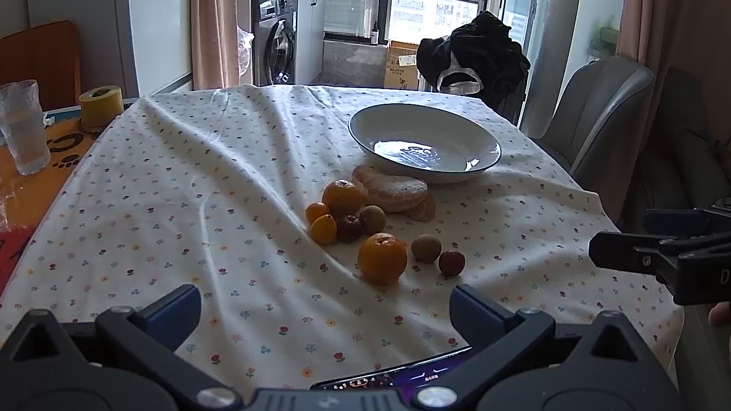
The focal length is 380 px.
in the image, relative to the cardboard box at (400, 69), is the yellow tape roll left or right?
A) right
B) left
B
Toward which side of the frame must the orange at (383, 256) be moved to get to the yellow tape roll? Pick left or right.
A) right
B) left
B
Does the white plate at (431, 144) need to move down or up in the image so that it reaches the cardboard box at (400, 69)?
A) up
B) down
A
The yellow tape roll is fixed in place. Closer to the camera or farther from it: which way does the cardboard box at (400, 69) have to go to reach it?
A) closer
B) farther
A
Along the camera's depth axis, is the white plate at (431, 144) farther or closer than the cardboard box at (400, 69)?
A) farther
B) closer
B
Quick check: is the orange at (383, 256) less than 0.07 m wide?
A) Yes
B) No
A
